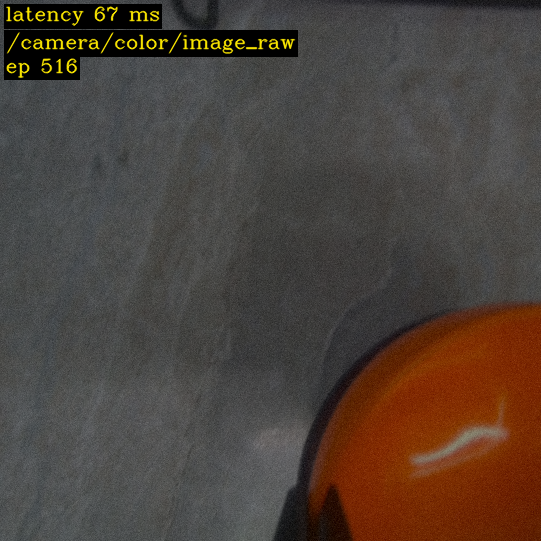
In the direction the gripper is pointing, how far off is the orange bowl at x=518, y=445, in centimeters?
2.9 cm
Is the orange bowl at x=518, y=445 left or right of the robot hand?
Right
